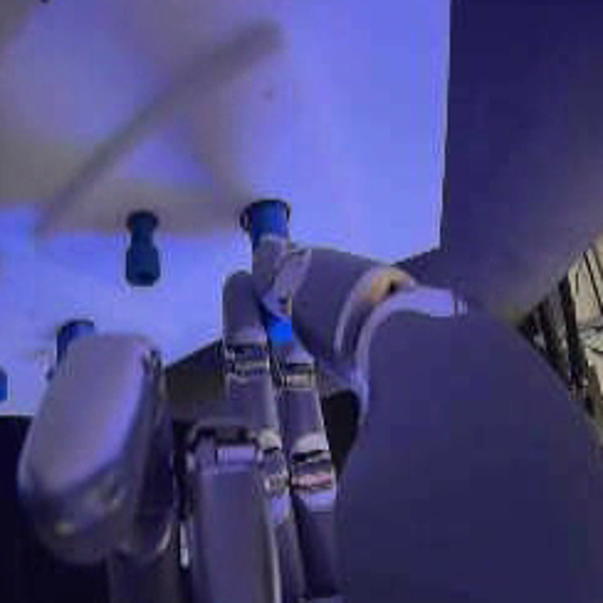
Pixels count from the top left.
Does the surface at <238, 80> appear closer to the camera than the surface at <478, 119> in this picture? Format: JSON
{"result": true}
Guess how far the surface at <82, 255> is from the lens. Report lengths in cm. Format: JSON
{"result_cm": 12.9}
i need the depth for the surface at <507, 38>
Report lengths in cm. Format: JSON
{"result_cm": 9.8}
Tell me which of the surface at <389, 186> and the surface at <285, 92> sits nearer to the lens. Format: JSON
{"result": "surface at <285, 92>"}
